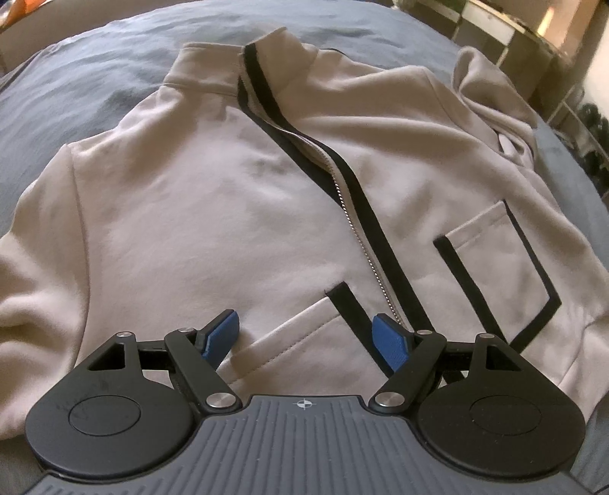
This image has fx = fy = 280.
Of point (212, 328) and point (86, 373), nearest the camera position is point (86, 373).
Between point (278, 226) and point (275, 389), the more distant from the lens is point (278, 226).
Measured from the camera, point (402, 211) is 21 cm away.
